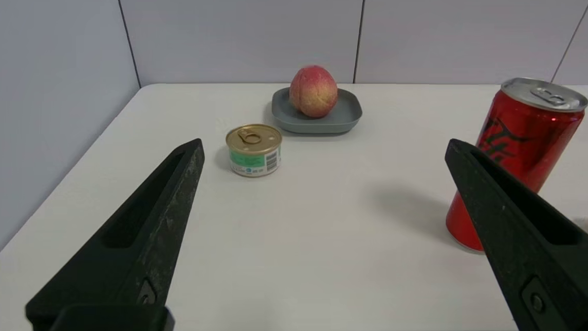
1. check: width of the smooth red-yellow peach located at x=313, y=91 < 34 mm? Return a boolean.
false
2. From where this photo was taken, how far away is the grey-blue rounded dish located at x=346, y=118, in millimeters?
Depth: 498 mm.
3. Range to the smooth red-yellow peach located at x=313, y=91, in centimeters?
I'd say 47 cm.
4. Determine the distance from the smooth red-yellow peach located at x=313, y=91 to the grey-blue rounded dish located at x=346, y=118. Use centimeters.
About 7 cm apart.
